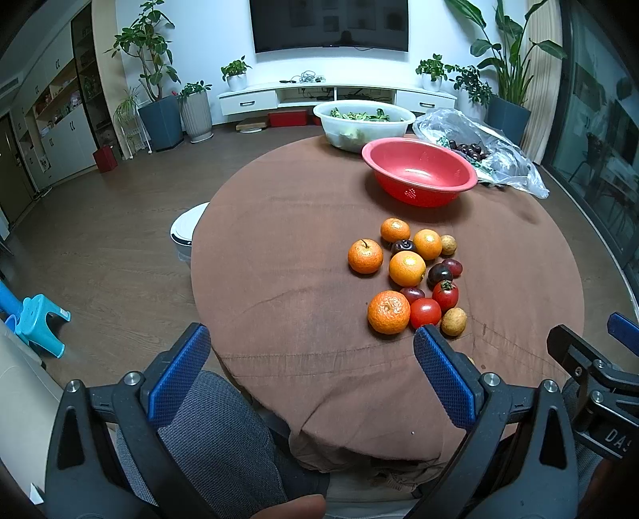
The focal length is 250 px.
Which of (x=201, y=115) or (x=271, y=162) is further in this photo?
(x=201, y=115)

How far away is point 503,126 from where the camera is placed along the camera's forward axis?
1454mm

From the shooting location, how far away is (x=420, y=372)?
0.19 meters

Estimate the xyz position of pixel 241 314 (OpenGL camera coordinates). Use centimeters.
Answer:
(-7.4, -6.1, -24.5)

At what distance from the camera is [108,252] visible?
108.2cm

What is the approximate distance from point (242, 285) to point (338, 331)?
0.12m

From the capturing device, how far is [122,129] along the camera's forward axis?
6.070 feet

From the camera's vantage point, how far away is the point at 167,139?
1936 millimetres

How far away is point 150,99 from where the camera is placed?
5.549 ft

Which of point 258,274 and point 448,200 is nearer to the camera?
point 258,274

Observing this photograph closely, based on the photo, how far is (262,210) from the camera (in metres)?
0.37

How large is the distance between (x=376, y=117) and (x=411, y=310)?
1.592 feet

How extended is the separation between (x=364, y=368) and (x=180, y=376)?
167mm

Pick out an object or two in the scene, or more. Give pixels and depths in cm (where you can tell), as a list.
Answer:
- empty red bowl [419,172]: 42.3 cm
- blue stool [42,323]
- white stool [186,230]: 62.5 cm
- round brown table [280,248]: 31.0 cm

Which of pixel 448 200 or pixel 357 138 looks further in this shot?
pixel 357 138

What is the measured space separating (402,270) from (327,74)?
7.471 ft

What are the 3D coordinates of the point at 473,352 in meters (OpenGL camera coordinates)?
(0.163, -0.097, -0.195)

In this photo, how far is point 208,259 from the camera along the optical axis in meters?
0.30
